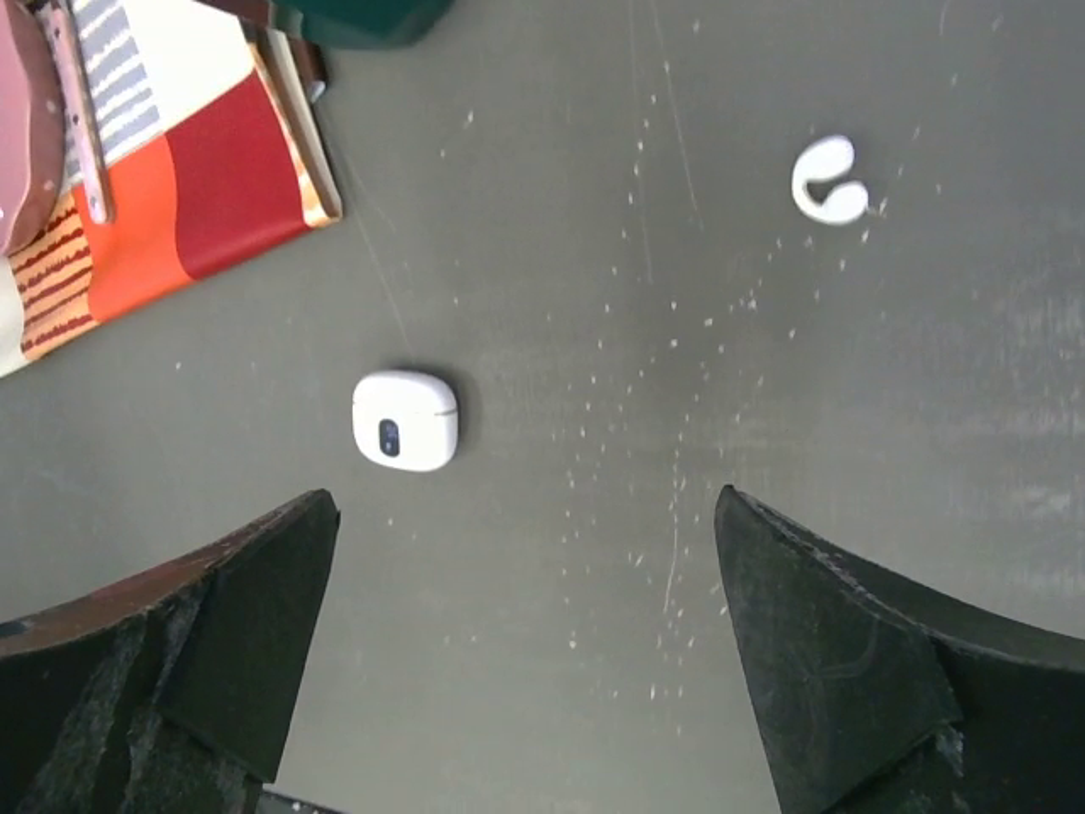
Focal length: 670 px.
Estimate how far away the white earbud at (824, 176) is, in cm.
22.9
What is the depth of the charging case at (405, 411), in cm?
30.7
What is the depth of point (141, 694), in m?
0.075
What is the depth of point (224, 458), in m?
0.391
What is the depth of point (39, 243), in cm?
42.3
